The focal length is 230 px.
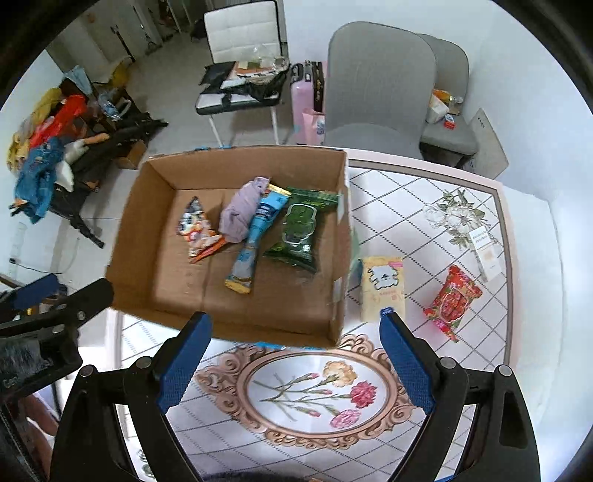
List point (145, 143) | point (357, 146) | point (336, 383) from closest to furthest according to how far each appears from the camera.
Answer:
point (336, 383)
point (357, 146)
point (145, 143)

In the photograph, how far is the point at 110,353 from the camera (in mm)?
330

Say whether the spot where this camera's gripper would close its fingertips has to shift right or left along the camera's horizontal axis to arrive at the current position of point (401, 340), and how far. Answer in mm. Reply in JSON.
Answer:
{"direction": "right", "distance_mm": 45}

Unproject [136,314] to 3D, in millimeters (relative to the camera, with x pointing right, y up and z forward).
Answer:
(-219, -88, 253)

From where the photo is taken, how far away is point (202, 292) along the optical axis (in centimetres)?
34.9

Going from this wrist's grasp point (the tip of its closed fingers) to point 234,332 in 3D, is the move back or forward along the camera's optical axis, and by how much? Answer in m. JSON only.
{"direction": "forward", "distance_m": 0.144}

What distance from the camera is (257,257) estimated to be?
1.177 feet

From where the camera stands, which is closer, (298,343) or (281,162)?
(298,343)

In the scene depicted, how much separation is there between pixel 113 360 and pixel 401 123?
1147 millimetres

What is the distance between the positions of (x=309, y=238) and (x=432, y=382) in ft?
0.88

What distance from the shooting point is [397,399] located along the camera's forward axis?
28.9cm

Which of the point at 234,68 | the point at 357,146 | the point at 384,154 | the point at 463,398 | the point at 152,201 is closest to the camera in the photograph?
the point at 463,398

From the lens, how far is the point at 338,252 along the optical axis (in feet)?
1.00

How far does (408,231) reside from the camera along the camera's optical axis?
0.36 m

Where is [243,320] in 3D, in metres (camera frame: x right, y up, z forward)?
(-0.077, -0.105, 0.334)

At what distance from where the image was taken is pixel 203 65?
1.73 m

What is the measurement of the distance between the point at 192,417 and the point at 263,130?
59.22 inches

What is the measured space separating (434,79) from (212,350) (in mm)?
995

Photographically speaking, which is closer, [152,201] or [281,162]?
[281,162]

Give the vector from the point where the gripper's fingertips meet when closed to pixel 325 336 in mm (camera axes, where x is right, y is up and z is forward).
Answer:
(44, -83, 179)

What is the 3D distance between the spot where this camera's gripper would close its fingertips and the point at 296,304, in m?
0.21

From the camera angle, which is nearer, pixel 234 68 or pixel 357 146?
pixel 357 146

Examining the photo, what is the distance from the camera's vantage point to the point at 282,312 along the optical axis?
333mm

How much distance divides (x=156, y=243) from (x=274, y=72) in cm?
100.2

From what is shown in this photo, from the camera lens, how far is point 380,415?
11.19 inches

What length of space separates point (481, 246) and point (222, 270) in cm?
48.3

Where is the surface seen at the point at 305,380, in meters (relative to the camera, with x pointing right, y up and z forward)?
(0.017, -0.198, 0.312)
